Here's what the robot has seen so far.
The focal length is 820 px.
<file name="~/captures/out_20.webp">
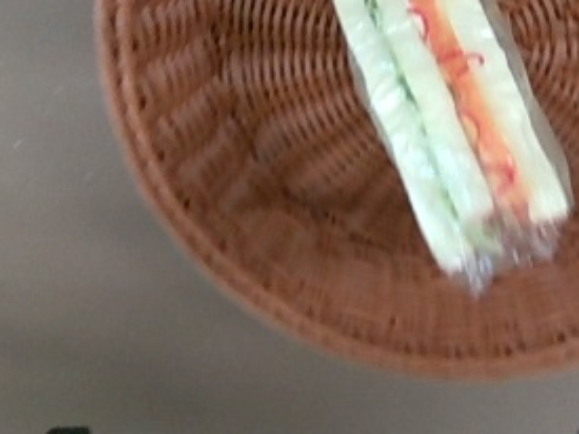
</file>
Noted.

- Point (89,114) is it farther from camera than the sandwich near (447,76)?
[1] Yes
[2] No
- 1
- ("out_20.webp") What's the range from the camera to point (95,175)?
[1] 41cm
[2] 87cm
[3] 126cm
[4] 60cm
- 1
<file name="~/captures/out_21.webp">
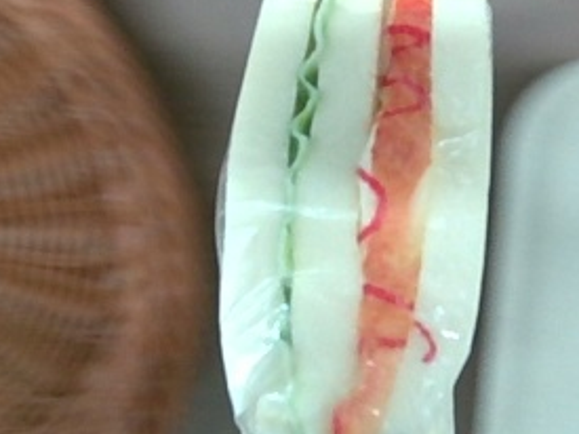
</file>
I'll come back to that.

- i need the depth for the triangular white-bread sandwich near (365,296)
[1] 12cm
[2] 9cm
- 1
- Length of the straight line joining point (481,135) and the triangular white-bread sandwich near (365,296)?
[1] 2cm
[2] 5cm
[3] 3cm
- 3
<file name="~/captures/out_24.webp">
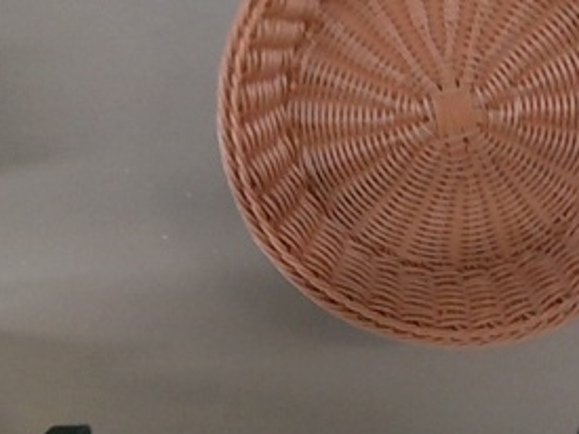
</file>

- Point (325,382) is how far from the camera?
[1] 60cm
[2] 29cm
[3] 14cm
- 1
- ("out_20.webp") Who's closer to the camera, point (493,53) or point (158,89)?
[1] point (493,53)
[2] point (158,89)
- 1
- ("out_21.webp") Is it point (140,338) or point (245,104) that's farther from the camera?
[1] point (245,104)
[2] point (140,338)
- 2
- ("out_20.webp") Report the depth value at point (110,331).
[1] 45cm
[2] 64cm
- 1
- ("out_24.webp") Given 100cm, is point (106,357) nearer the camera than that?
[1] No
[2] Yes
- 2
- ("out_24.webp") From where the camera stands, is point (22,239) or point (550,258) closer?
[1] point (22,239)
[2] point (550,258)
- 2
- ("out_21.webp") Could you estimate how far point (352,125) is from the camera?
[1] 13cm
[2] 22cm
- 1
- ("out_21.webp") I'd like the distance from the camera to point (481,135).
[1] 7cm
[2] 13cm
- 2
